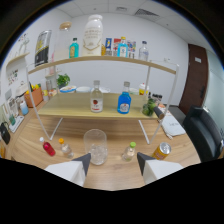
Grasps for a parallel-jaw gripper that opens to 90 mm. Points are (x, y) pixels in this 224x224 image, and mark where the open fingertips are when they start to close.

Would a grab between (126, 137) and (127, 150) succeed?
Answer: No

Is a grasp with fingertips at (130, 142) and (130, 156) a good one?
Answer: Yes

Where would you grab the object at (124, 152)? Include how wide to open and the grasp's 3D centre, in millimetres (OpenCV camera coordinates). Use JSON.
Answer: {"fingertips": [[126, 144], [136, 151]], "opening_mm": 42, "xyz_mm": [65, 118, 268]}

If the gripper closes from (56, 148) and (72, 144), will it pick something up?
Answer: Yes

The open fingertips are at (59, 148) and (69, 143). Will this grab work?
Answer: Yes

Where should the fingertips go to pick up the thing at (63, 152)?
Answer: [[58, 147], [70, 145]]

